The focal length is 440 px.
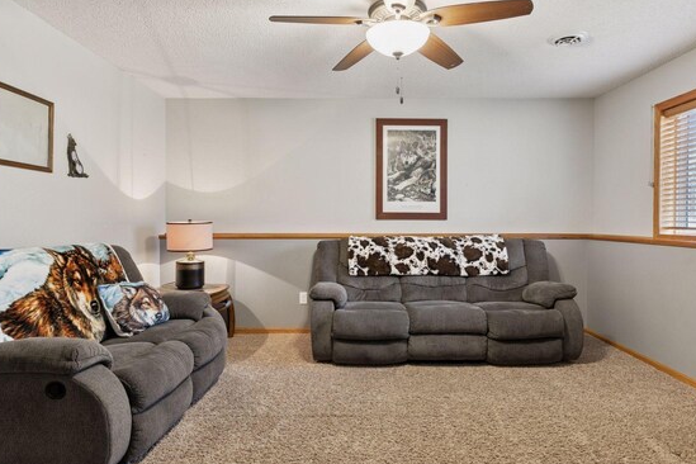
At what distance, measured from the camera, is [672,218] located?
3.27m

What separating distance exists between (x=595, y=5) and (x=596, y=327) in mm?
2954

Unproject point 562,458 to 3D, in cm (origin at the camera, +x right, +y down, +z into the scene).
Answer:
(100, 105, 204)

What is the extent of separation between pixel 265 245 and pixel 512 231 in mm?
2470

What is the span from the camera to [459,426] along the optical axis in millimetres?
2371

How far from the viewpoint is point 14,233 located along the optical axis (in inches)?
105

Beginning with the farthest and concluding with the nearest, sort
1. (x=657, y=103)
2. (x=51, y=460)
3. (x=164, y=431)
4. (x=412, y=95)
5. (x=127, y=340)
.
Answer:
(x=412, y=95) > (x=657, y=103) > (x=127, y=340) > (x=164, y=431) > (x=51, y=460)

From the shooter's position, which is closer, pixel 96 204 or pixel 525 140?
pixel 96 204

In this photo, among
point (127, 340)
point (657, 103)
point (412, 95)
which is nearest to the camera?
point (127, 340)

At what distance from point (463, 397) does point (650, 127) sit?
8.60 ft

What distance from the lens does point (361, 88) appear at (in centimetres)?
405

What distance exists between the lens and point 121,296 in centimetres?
276

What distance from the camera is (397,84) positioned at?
12.9 feet

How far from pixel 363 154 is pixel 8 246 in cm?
288

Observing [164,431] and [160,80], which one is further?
[160,80]

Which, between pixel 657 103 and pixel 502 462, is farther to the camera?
pixel 657 103

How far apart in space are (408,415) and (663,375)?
6.56 feet

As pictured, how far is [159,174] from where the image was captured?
14.4ft

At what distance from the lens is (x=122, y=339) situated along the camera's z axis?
105 inches

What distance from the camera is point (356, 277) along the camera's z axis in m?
3.95

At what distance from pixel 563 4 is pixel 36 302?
10.5ft

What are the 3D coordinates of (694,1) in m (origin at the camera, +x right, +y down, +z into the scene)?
(1.89, -1.25, 2.33)

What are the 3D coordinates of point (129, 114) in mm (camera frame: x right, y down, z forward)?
(-1865, -1007, 3882)
